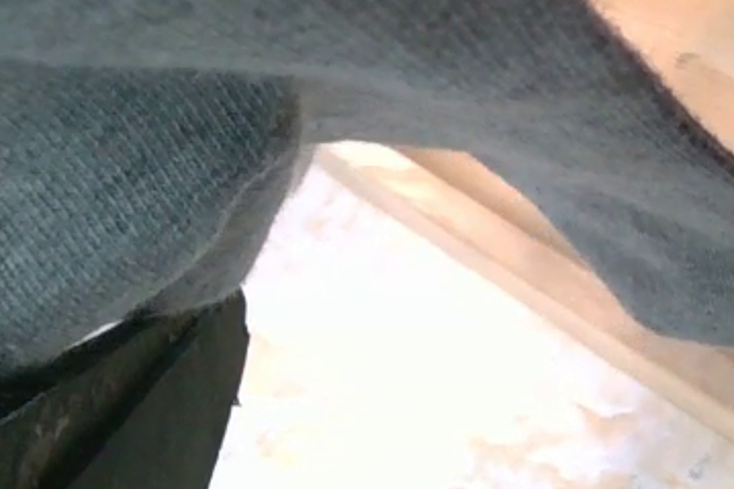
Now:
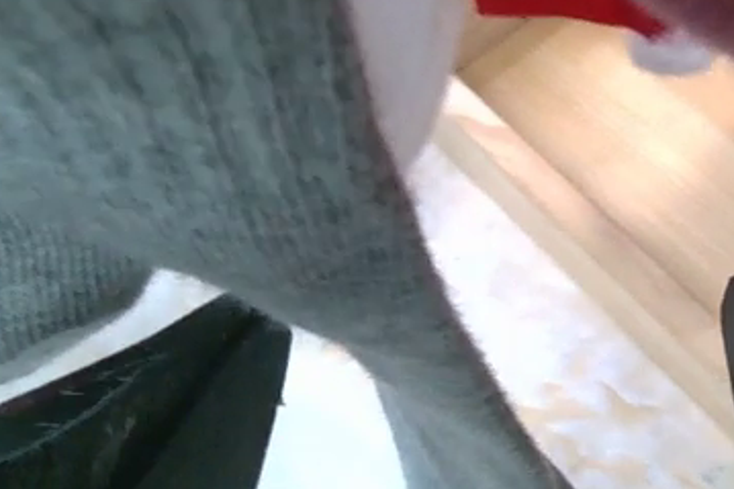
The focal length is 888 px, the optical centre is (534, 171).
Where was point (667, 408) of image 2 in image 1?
[642, 411]
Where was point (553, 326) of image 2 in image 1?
[511, 355]
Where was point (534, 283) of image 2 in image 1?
[484, 315]
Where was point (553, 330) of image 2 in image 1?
[512, 359]
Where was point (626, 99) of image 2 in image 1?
hidden
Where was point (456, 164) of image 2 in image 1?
[382, 211]
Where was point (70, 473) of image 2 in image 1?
on the gripper
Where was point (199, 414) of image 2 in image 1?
on the gripper
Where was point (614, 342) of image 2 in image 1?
[575, 357]
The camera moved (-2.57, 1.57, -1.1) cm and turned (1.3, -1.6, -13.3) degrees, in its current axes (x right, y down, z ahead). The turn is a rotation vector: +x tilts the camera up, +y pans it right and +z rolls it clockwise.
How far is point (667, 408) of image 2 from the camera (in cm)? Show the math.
Same point in image 1: (642, 411)
Lens distortion: small
Corrected for the turn = (642, 411) rotated by (-1.3, 1.6, 13.3) degrees = (607, 455)
Disparity in x = 607 - 667 = -60 px
Pixels from centre = 607 - 534 = 73 px
Depth = (focal length * move right - pixels from centre * move ahead) / disparity = (888 * (-2.57) - 73 * (-1.1)) / (-60) = (-2282.16 - (-80.3)) / (-60) = -2201.86 / (-60) = 36.7 cm
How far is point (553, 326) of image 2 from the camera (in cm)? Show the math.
Same point in image 1: (511, 355)
Lens distortion: small
Corrected for the turn = (511, 355) rotated by (-1.3, 1.6, 13.3) degrees = (491, 368)
Disparity in x = 491 - 553 = -62 px
Pixels from centre = 491 - 534 = -43 px
Depth = (focal length * move right - pixels from centre * move ahead) / disparity = (888 * (-2.57) - (-43) * (-1.1)) / (-62) = (-2282.16 - 47.3) / (-62) = -2329.46 / (-62) = 37.6 cm
